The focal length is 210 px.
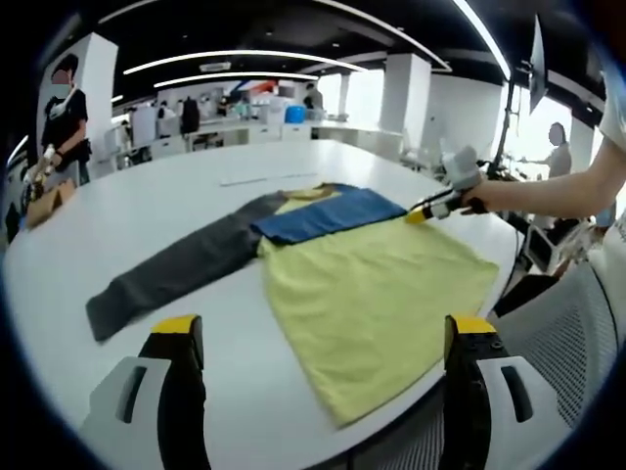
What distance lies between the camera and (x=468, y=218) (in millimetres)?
464

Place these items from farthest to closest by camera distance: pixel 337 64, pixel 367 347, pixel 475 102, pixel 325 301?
1. pixel 337 64
2. pixel 475 102
3. pixel 325 301
4. pixel 367 347

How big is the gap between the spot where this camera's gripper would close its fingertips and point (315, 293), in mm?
115

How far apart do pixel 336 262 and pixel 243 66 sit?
6722mm

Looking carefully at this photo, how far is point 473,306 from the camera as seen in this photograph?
0.730 ft

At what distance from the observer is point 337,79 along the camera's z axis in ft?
17.006

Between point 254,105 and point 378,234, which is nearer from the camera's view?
point 378,234

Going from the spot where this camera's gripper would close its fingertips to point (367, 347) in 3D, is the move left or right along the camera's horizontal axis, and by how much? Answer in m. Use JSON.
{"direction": "right", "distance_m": 0.048}

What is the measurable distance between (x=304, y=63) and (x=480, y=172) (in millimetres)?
6913

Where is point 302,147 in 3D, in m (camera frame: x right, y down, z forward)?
(-0.097, -0.423, 0.989)

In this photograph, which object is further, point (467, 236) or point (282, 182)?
point (282, 182)

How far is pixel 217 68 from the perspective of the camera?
380.0 centimetres

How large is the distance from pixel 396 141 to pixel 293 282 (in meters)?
3.630

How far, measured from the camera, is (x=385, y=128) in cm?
409.2

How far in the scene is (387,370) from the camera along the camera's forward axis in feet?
0.524

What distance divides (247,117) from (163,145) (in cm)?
354.8

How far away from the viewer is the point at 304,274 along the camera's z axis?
0.261m

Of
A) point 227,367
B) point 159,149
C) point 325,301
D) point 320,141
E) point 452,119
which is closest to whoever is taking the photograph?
point 227,367

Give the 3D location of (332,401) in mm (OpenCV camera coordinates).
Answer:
(9, 146, 134)

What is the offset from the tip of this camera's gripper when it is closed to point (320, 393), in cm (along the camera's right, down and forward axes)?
(0.1, 9.0, 1.7)

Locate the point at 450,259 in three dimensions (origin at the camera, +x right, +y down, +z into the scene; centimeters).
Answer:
(22.4, 5.0, 31.1)

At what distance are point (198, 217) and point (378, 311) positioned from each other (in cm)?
36.4

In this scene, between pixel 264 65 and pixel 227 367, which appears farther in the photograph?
pixel 264 65

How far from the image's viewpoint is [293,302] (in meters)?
0.225

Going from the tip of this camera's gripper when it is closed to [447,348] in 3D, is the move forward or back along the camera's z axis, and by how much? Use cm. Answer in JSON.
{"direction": "back", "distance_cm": 4.0}

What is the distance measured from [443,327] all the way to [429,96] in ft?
18.545

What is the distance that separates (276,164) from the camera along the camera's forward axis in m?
0.693
